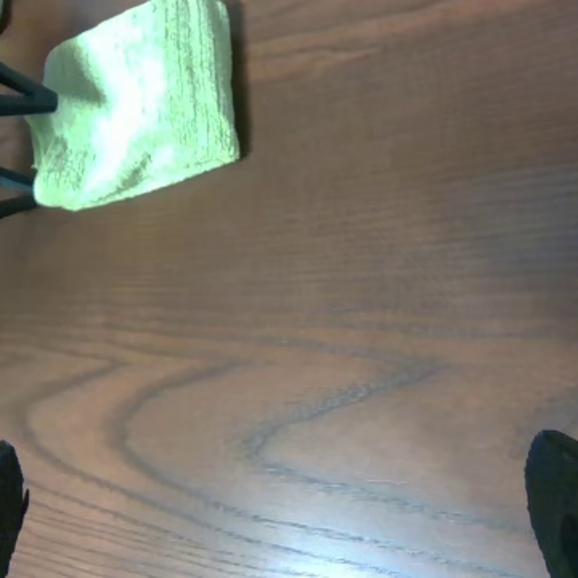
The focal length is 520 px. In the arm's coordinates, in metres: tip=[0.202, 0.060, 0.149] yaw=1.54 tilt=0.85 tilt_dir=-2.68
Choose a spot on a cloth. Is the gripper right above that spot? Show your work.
Cloth: at (135, 134)
Where the gripper would land: (436, 460)
Error right in the image ~ -0.161 m
Error up in the image ~ 0.194 m
Image right, in the arm's axes = (cos(yaw), sin(yaw)) = (cos(1.54), sin(1.54)) = (0.031, 1.000)
Image up, in the arm's axes = (-sin(yaw), cos(yaw)) = (-1.000, 0.031)
Move = error right * image right + error up * image up = -0.161 * (0.031, 1.000) + 0.194 * (-1.000, 0.031) = (-0.199, -0.155) m
Target = tip + move = (0.202, 0.060) + (-0.199, -0.155) = (0.003, -0.095) m
Length of the move = sqrt((-0.199)**2 + (-0.155)**2) = 0.252 m
Lined up (within 0.02 m)? 0.252 >= 0.02, so no
